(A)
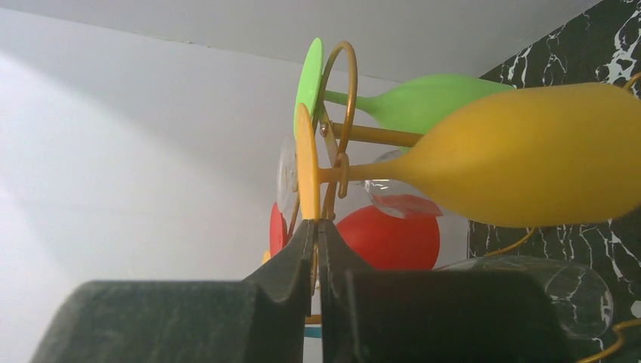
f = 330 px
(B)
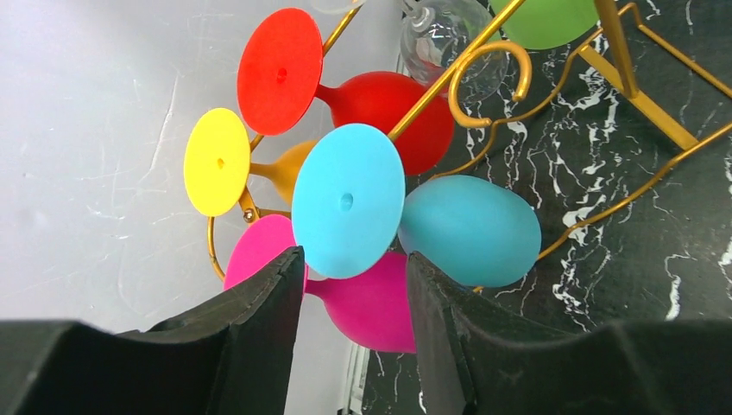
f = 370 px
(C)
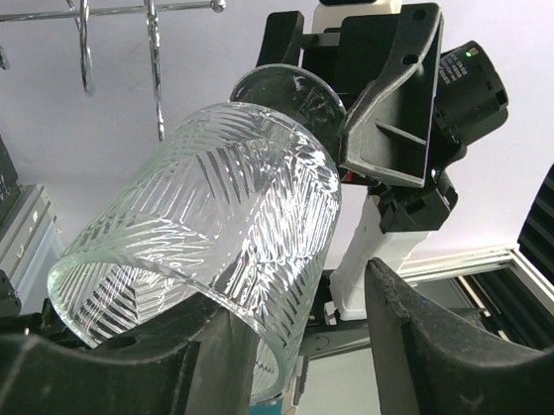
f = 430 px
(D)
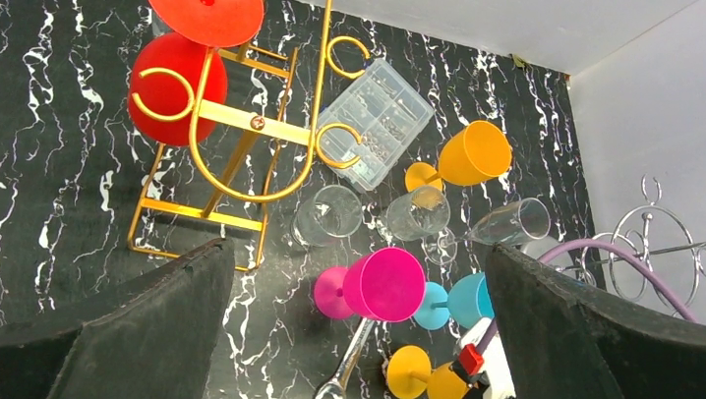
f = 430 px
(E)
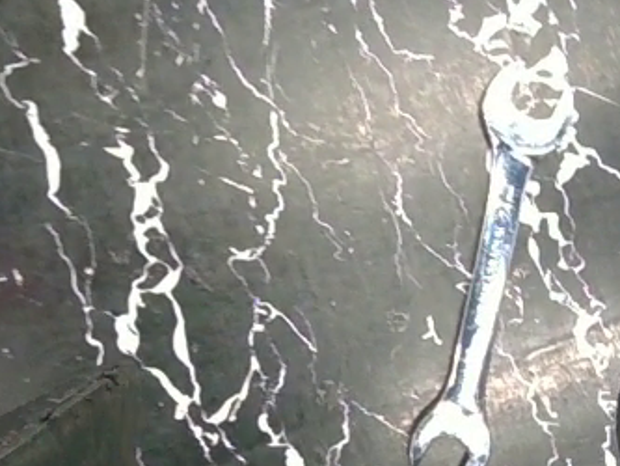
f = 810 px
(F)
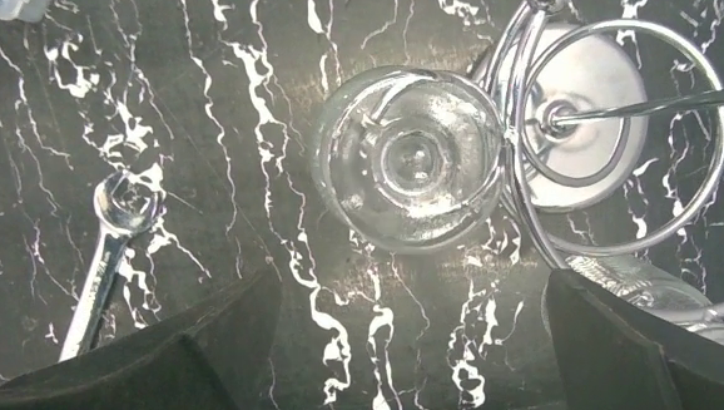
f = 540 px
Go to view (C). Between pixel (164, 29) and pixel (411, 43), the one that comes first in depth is pixel (411, 43).
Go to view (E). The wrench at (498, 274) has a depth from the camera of 16.4 inches.
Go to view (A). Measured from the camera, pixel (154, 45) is 21.6 inches away.
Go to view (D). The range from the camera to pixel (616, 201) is 34.5 inches.
